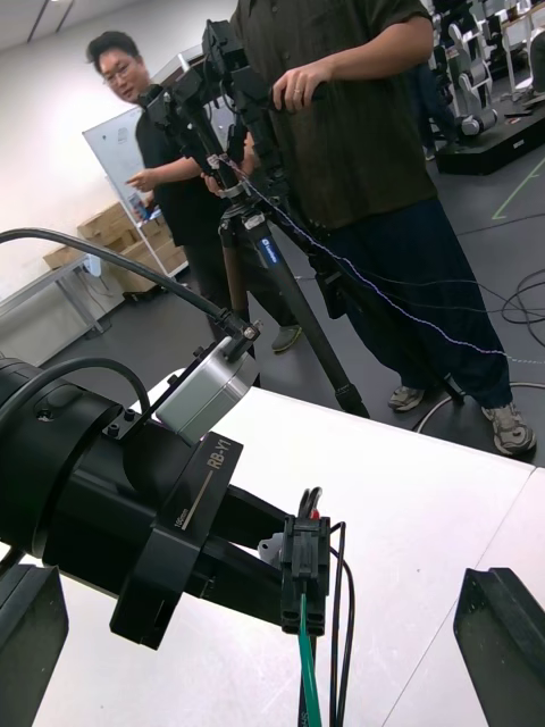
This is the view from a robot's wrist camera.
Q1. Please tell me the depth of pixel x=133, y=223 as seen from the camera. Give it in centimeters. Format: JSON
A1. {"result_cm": 456.8}

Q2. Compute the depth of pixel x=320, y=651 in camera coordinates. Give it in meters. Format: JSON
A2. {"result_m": 0.444}

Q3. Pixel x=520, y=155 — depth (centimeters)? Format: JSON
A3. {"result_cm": 324.8}

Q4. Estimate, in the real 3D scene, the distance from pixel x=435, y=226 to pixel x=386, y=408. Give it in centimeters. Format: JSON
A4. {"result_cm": 91.1}

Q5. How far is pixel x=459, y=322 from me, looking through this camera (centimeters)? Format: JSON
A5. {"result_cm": 130.0}

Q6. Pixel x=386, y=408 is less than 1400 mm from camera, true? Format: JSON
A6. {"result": false}

